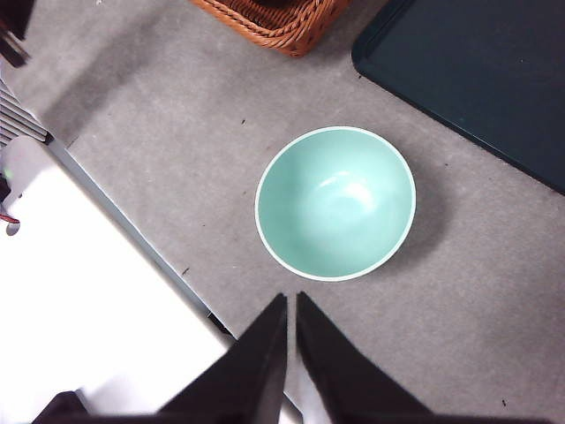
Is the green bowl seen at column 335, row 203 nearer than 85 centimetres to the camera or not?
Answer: Yes.
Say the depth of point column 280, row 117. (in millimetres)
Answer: 393 millimetres.
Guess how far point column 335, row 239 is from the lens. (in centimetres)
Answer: 33.5 centimetres.
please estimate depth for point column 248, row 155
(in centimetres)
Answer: 39.0 centimetres.
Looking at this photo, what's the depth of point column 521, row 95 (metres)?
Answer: 0.328 metres.
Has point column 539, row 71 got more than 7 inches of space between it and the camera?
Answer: Yes.
